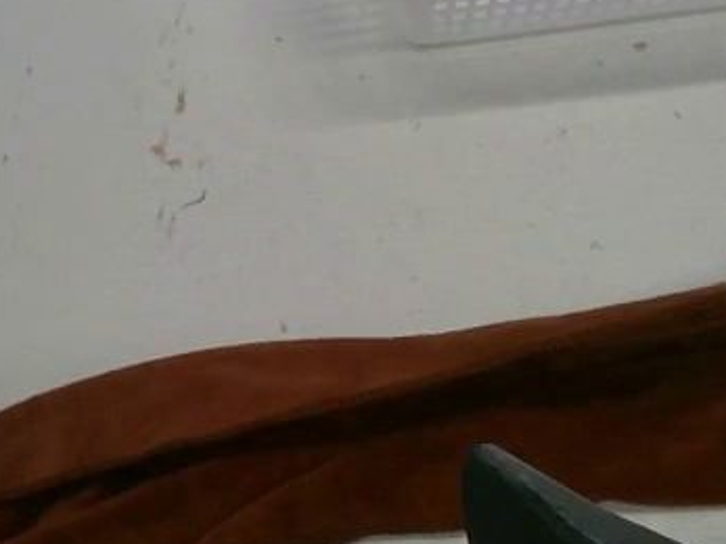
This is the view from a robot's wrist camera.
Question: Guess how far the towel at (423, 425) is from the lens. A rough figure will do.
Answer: Approximately 37 centimetres

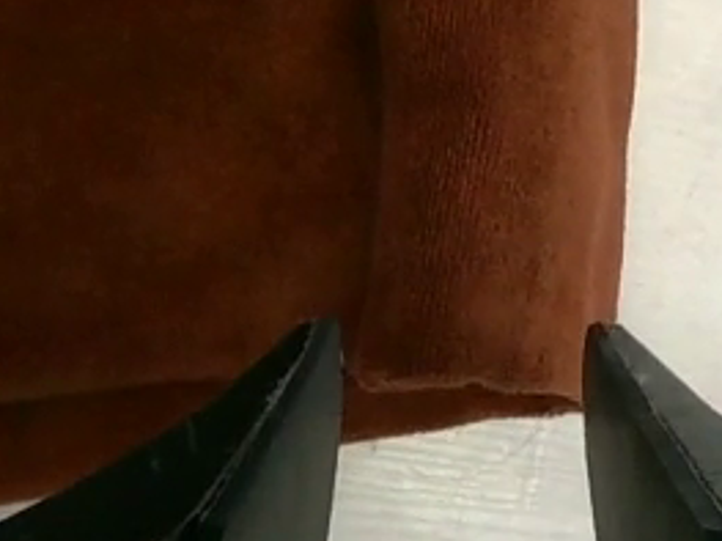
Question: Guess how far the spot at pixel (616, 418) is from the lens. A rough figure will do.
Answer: Approximately 11 centimetres

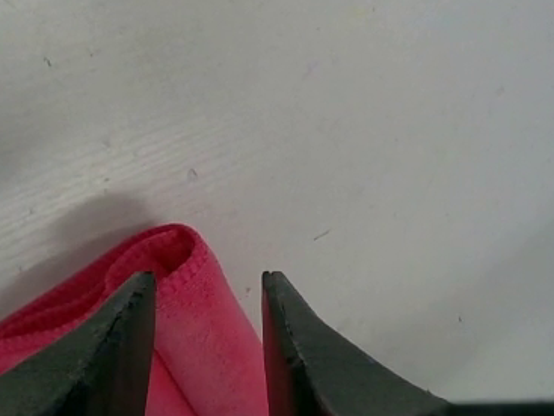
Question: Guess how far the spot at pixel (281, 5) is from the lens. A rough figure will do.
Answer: Approximately 26 centimetres

